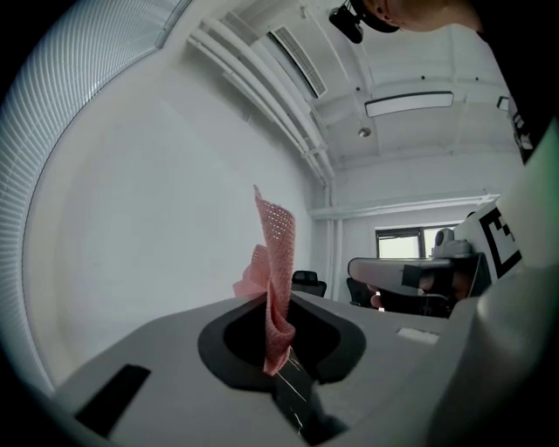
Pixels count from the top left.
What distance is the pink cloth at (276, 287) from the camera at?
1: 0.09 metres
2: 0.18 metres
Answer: 1
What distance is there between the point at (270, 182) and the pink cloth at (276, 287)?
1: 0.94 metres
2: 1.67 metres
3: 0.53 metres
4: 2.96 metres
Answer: 2
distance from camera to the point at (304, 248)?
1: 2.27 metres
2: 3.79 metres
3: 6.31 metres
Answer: 1
